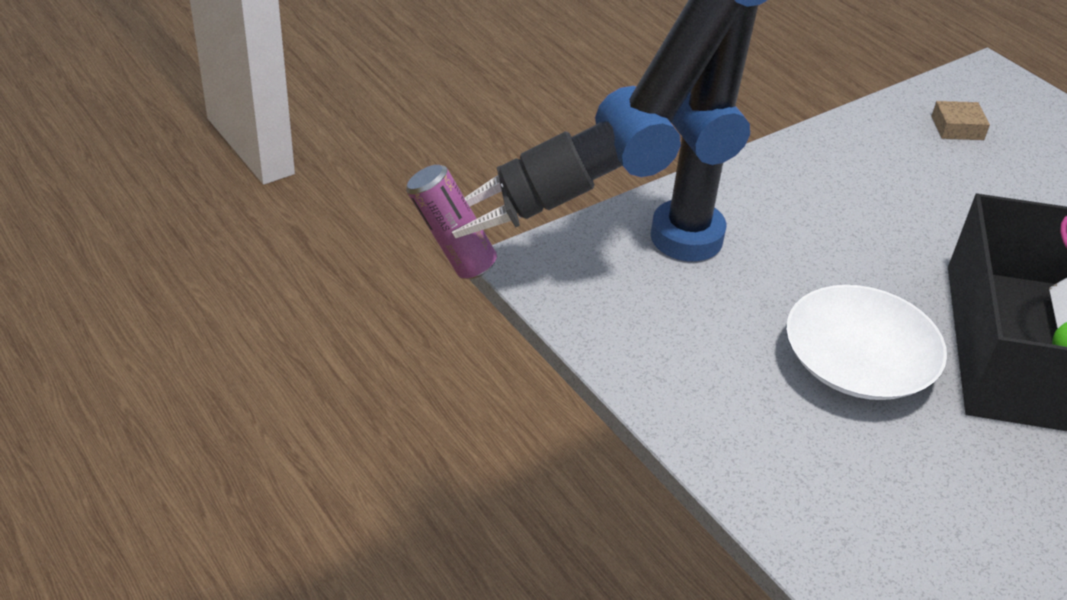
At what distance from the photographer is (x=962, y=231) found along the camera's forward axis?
4.988 feet

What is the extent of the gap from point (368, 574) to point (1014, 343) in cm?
136.6

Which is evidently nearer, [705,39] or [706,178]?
[705,39]

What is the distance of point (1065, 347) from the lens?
1295 millimetres

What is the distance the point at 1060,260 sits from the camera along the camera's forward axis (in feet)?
5.008

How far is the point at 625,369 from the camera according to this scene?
140.2 centimetres

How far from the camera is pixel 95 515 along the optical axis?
2351 millimetres

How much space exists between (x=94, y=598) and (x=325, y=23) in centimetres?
205.9

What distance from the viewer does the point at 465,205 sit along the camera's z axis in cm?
139.7

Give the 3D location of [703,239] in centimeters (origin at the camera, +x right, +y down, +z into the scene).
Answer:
(21.3, -7.6, 152.8)

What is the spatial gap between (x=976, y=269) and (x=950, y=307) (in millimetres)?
95

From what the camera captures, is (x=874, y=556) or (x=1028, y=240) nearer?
(x=874, y=556)

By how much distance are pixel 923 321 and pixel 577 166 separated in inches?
17.74

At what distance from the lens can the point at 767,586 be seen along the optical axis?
1216mm

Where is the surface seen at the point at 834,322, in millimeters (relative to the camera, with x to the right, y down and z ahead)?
(360, 27, 1465)

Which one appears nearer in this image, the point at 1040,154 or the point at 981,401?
the point at 981,401

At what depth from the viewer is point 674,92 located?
134.3cm
